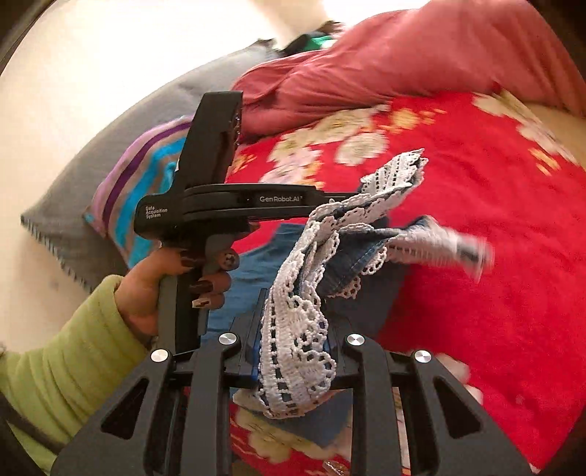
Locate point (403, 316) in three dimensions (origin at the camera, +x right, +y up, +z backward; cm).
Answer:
(9.6, -6.4, -16.7)

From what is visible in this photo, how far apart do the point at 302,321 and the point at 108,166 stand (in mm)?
1145

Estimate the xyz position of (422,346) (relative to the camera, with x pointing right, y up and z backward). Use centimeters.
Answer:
(10.3, -8.2, -14.0)

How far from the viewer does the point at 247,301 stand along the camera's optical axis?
0.28 meters

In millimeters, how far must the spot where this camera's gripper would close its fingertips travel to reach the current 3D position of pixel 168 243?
95

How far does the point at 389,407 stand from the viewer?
4.6 cm

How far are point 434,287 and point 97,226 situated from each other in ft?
3.17

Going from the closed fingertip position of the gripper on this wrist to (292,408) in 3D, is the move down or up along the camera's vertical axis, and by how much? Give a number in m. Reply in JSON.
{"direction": "down", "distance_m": 0.026}

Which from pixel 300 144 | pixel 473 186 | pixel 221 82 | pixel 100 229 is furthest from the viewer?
pixel 221 82

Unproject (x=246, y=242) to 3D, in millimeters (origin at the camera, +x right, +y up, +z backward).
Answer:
(-77, -2, -386)

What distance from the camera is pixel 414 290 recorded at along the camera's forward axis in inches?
6.94

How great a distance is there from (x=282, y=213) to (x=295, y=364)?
81 mm

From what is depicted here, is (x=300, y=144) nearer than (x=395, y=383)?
No

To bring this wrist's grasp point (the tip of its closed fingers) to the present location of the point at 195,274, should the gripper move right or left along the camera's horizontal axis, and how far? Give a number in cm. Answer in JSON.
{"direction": "left", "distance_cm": 7.0}

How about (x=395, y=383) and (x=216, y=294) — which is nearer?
(x=395, y=383)

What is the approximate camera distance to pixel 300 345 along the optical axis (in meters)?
0.08

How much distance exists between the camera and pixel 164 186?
2.015ft

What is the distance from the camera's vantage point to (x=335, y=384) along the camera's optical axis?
0.07 meters

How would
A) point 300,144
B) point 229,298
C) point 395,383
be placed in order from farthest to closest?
1. point 300,144
2. point 229,298
3. point 395,383

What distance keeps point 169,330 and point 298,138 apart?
0.58 metres

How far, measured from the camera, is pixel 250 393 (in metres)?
0.07

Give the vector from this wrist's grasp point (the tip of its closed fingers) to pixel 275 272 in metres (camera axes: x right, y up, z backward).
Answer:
(-0.021, -0.004, -0.154)

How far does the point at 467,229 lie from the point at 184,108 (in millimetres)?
1306

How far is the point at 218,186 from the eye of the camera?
117 mm

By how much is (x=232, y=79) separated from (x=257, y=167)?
1043 millimetres

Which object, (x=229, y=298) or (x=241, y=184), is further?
(x=229, y=298)

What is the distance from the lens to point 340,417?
0.13 meters
